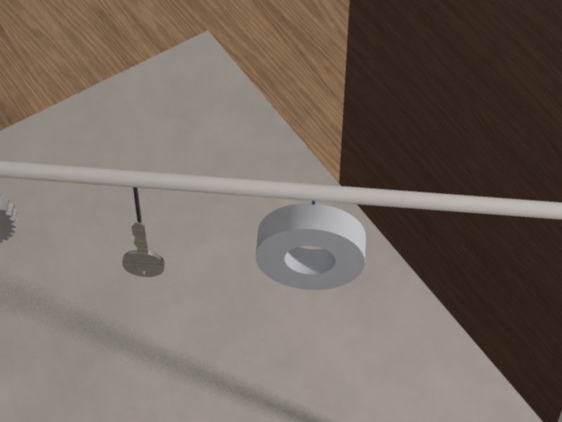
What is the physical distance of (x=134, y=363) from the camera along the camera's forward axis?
52.42 inches

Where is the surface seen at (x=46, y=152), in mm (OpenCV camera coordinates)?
(-230, -57, 1469)

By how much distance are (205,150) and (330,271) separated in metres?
0.548

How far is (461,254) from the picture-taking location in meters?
1.754

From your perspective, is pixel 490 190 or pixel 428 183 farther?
pixel 428 183

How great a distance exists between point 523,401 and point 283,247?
0.463 metres

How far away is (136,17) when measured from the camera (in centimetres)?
284.1

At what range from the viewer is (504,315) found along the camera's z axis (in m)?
1.729

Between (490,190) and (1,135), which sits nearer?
(1,135)

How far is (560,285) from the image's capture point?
5.173 ft

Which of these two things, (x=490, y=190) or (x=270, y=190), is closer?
(x=270, y=190)

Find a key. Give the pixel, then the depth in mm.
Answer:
(142, 257), 978 mm

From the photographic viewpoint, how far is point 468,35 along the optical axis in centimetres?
150.0

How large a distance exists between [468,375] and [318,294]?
156mm

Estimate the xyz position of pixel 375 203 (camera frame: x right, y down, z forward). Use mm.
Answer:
(57, -4, 902)

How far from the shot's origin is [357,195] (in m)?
0.901

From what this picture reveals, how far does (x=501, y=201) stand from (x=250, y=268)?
0.523 meters

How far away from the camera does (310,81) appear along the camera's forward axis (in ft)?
9.025
